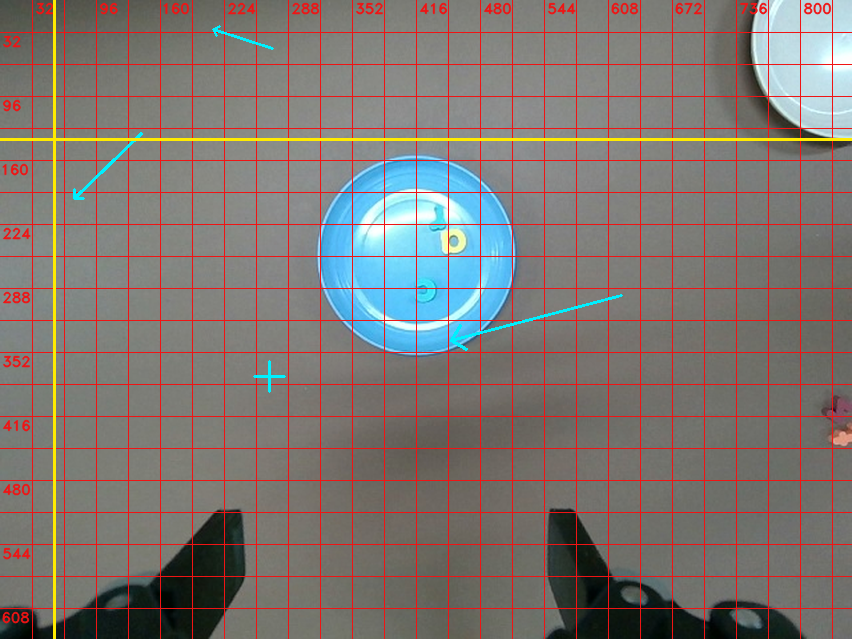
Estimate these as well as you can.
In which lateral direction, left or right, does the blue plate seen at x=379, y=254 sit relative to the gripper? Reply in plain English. Confirmed: left.
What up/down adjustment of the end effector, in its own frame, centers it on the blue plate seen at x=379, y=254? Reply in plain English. You need 10.2 centimetres up.
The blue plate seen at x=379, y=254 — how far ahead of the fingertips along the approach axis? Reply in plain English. Something like 38.0 centimetres.
